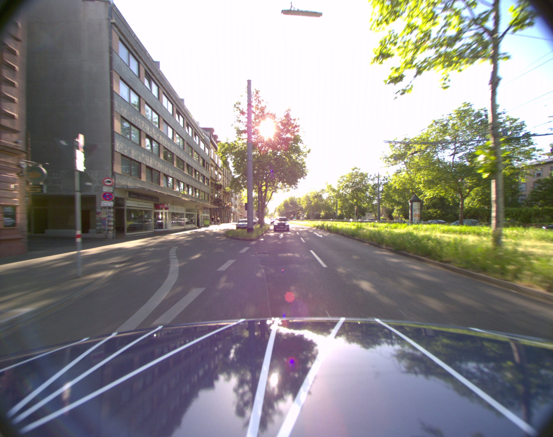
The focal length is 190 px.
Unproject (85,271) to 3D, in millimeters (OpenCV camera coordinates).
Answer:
(-6348, 1691, 6417)

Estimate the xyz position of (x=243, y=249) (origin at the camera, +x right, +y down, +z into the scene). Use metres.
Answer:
(-1.80, 1.51, 10.32)

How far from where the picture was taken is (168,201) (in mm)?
20899

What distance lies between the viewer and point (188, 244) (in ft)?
40.7

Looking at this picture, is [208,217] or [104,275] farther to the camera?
[208,217]

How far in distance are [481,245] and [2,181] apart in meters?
16.6

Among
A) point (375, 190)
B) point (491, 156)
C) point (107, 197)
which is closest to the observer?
point (491, 156)

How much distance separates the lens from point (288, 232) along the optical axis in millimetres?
15826

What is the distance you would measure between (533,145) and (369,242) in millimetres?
28879

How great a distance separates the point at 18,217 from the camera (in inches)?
321

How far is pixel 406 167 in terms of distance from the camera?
3536 centimetres

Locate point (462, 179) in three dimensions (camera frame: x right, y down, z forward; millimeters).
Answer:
(21964, -4939, 23099)

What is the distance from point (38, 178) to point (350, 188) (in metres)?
62.2

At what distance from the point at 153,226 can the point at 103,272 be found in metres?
13.2

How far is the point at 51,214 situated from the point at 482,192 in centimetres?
8234

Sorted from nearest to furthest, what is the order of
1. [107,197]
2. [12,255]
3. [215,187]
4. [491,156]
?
[491,156] < [12,255] < [107,197] < [215,187]

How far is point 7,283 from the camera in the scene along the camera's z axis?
5.27 m

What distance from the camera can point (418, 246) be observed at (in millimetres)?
6855

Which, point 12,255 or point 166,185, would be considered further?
point 166,185

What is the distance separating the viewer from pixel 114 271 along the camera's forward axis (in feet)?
21.3

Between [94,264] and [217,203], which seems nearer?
[94,264]

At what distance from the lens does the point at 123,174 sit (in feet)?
46.8

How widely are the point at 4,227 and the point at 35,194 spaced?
1544mm
